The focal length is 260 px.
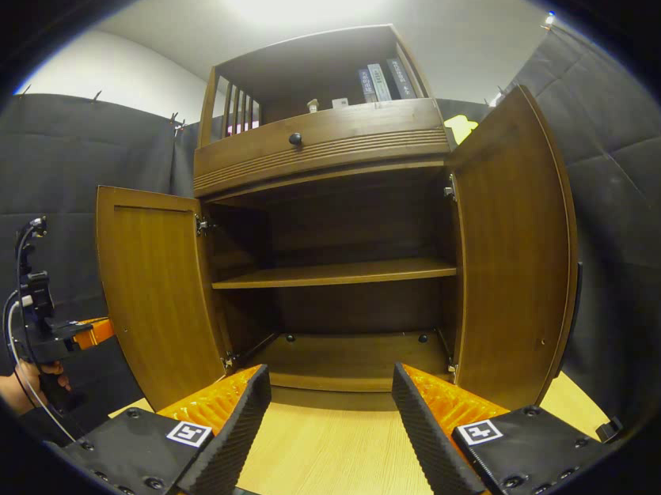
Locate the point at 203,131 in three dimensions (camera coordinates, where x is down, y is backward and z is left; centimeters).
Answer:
(-34.5, -53.6, 32.7)

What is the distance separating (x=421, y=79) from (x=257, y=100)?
67.9cm

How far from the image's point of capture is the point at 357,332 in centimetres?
86.6

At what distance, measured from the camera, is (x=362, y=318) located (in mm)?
866

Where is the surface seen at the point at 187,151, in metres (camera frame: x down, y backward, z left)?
(-0.575, -1.081, 0.736)

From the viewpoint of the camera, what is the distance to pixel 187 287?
47.8cm

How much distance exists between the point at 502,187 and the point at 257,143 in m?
0.463

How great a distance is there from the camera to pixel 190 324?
474 millimetres

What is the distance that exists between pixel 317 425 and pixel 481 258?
53.6 cm

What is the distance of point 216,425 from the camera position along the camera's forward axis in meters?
0.071

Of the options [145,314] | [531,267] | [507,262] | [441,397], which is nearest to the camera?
[441,397]

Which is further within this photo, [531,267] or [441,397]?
[531,267]

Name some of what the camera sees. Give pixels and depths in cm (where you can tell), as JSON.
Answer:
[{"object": "table", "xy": [336, 462]}, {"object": "shoe cabinet", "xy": [329, 145], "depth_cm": 45.0}]

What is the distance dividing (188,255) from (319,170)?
0.339m

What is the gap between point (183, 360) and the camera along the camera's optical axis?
433mm

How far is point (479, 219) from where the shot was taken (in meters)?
0.320

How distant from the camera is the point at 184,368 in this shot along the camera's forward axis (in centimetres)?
43.0

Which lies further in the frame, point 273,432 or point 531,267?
point 273,432
